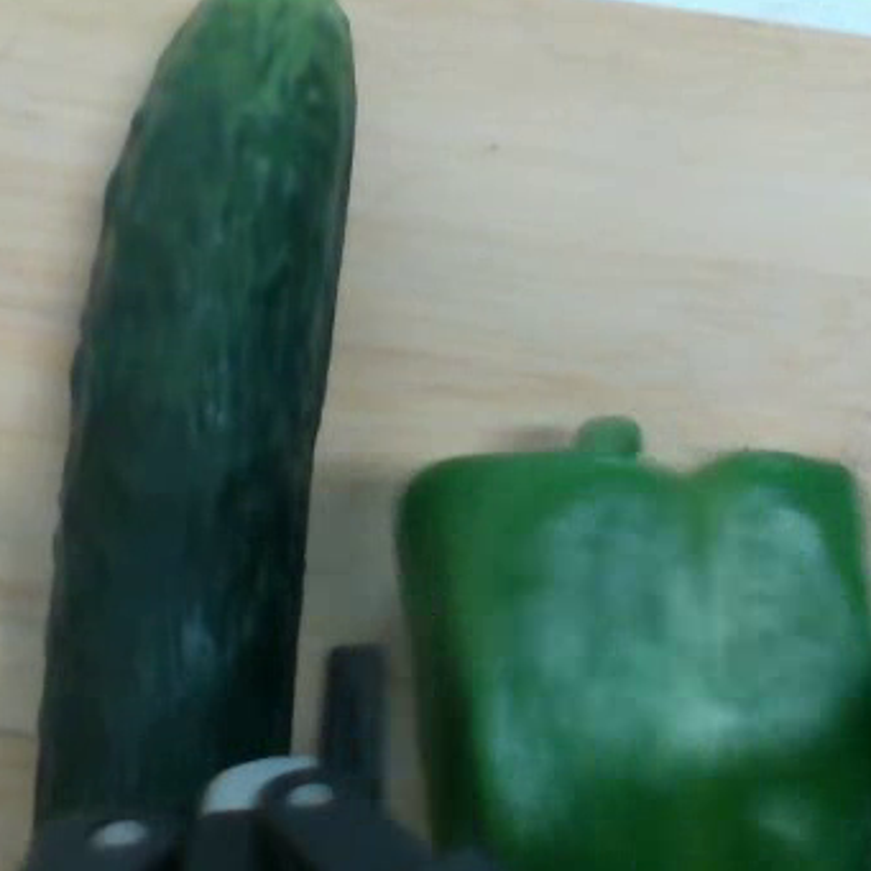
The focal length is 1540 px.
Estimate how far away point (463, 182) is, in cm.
27.9
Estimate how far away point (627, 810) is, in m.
0.178
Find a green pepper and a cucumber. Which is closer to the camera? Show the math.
Green pepper: at (647, 690), depth ≈ 18.3 cm
Cucumber: at (200, 404), depth ≈ 23.3 cm
Comparison: 18.3 < 23.3
Answer: green pepper
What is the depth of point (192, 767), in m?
0.221
